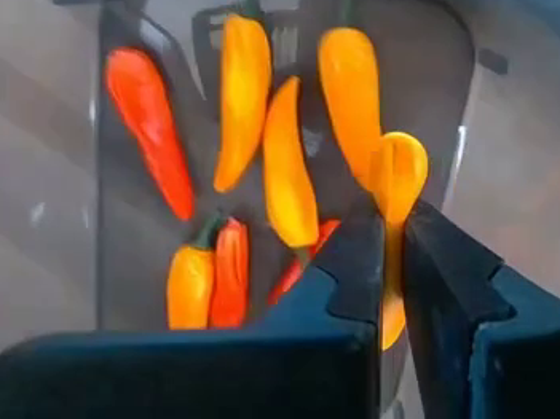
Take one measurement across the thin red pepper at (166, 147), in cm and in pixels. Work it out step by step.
Actual size ≈ 5.5 cm
Edge pixels: (118, 50), (194, 203)
Size in pixels = √((194 - 118)² + (203 - 50)²) = 171 px
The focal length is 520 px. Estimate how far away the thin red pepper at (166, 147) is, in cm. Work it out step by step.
Depth = focal length × actual size / size in pixels = 520 × 5.5 / 171 = 16.7 cm
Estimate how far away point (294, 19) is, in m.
0.165
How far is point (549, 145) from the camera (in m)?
0.179
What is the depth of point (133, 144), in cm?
17.6
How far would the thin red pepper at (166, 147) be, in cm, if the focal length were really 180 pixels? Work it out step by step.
Depth = focal length × actual size / size in pixels = 180 × 5.5 / 171 = 5.8 cm
